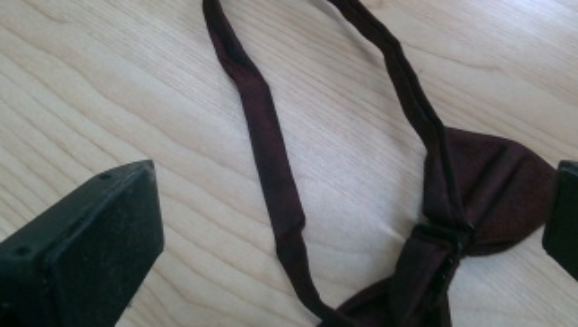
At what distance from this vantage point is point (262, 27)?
0.611 feet

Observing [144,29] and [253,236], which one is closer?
[253,236]

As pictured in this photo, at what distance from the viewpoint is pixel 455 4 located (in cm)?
18.9

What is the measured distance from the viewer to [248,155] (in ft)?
0.56

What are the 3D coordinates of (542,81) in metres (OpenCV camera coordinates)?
(0.122, -0.039, 0.177)

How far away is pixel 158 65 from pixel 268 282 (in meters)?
0.11

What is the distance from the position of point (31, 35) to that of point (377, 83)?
16.1cm

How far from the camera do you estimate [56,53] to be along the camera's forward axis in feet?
0.60

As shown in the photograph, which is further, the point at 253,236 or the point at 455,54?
the point at 455,54

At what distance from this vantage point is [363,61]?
18.0 centimetres

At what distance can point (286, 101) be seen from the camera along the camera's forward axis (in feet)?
0.58

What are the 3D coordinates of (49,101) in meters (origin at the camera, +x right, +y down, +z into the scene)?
(-0.104, -0.027, 0.178)

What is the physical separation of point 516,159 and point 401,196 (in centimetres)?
4.8

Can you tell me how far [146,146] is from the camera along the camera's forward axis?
0.562ft

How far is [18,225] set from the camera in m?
0.16

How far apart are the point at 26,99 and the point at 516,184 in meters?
0.21

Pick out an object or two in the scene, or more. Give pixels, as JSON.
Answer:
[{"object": "dark maroon fabric bow tie", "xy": [442, 241]}]
